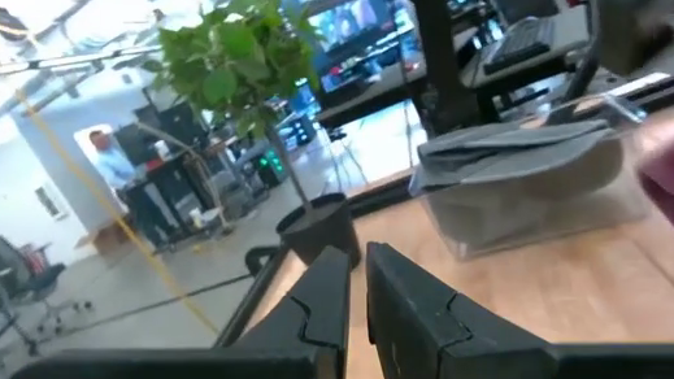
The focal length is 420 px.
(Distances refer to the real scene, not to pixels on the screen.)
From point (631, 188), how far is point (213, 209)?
4.386m

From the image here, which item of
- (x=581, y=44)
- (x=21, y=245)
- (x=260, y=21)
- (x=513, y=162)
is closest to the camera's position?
(x=513, y=162)

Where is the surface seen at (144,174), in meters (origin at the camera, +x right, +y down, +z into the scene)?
(-2.092, -0.162, 4.449)

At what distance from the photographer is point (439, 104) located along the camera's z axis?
2.179 ft

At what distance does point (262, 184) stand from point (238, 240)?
1318mm

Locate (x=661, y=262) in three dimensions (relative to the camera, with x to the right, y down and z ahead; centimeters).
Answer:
(29.0, 6.5, 39.0)

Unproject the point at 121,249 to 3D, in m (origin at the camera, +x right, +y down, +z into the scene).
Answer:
(-2.332, 0.653, 4.414)

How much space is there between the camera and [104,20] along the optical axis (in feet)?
14.393

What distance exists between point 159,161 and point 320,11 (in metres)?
3.679

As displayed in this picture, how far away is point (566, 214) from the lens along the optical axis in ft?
1.569

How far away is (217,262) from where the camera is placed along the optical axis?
12.374 feet

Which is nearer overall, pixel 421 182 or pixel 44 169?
pixel 421 182

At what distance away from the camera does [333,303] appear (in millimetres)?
73

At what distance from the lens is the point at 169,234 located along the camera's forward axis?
448.6cm

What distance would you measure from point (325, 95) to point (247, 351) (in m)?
1.415

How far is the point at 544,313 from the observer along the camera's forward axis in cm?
39.6

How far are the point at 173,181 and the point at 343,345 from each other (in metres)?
4.735

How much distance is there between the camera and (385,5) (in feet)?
5.764

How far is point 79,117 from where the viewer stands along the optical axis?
166.13 inches

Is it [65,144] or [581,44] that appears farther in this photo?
[65,144]

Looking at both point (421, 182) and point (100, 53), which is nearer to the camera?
point (421, 182)

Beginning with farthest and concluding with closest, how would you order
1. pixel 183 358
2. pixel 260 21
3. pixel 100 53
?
pixel 100 53 → pixel 260 21 → pixel 183 358

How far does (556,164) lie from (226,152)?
4.887 m
